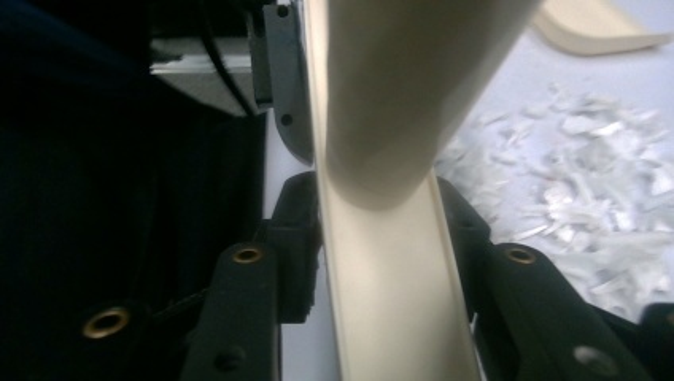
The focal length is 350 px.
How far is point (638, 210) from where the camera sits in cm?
21.2

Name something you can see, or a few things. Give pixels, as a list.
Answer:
- handle (406, 88)

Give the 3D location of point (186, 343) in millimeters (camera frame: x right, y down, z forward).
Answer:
(-28, 29, 65)

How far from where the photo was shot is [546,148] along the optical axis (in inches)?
9.31

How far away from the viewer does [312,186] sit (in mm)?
98

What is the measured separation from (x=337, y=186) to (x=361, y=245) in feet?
0.05

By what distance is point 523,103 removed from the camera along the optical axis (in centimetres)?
26.1

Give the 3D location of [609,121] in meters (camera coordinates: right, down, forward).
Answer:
(0.203, -0.051, 0.254)

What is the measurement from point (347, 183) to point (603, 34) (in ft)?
1.18

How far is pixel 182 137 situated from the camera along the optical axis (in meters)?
0.27

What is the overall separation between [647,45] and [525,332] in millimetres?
368

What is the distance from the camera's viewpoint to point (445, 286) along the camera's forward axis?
0.07 m

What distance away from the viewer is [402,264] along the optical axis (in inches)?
3.01

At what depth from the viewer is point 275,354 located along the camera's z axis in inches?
1.98

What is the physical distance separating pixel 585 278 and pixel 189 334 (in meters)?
0.20

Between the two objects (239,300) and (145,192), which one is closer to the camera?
(239,300)

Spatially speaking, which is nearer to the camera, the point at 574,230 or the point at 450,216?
the point at 450,216
